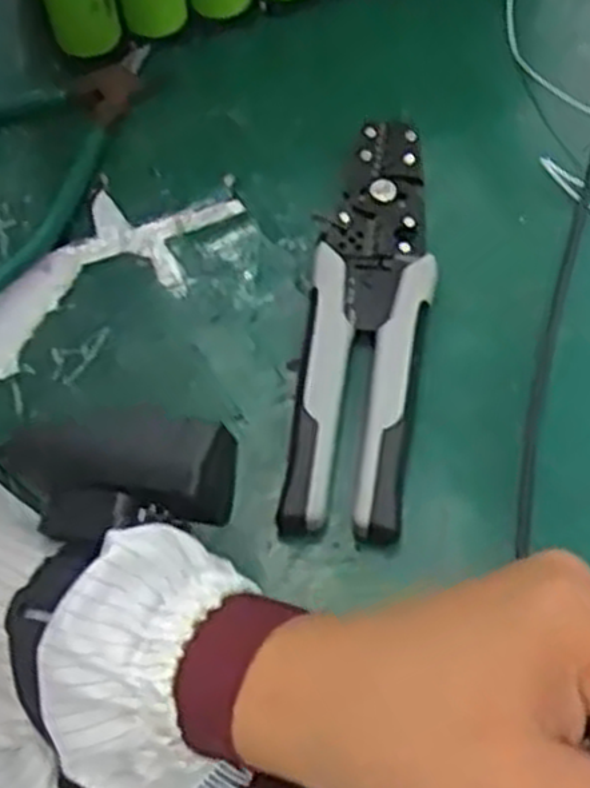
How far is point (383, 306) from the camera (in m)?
0.434
